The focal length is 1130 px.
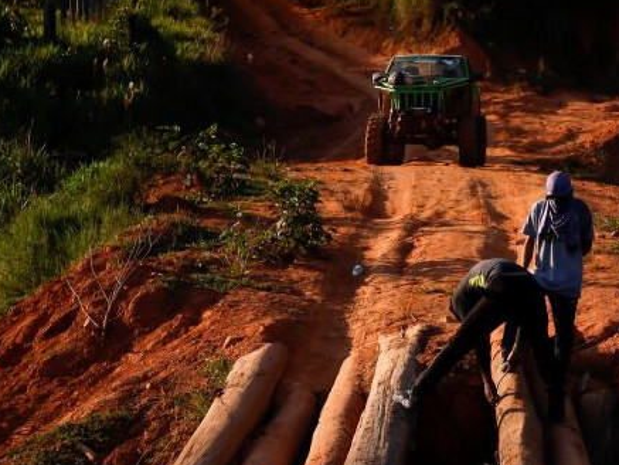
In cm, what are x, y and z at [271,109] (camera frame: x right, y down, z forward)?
(-67, -221, 2058)

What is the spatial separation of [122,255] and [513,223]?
13.3ft

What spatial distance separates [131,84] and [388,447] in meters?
12.1

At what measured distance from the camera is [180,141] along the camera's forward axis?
13921 millimetres

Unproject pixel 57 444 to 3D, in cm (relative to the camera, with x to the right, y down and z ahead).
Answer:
(-152, 129, 725)

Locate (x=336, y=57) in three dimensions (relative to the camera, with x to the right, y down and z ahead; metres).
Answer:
(0.58, -3.77, 24.42)

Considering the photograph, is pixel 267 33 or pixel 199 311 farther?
pixel 267 33

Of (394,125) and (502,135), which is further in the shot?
(502,135)

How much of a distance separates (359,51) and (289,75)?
3080 mm

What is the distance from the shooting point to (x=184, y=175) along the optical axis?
12657mm

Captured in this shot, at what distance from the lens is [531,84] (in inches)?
873

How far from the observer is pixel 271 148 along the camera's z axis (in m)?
16.9

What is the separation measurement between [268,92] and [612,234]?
1143 cm

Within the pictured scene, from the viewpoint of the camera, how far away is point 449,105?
1489cm

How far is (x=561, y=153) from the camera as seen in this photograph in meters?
16.6

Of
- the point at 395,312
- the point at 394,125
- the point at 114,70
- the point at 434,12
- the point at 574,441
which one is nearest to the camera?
the point at 574,441

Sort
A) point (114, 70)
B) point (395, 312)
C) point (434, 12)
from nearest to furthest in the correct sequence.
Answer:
1. point (395, 312)
2. point (114, 70)
3. point (434, 12)

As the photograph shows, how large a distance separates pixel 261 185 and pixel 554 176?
5.42m

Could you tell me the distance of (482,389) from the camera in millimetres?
7608

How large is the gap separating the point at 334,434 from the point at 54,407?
226cm

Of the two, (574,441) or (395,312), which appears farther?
(395,312)

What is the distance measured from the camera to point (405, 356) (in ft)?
24.6

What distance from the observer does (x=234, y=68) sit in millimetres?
20641
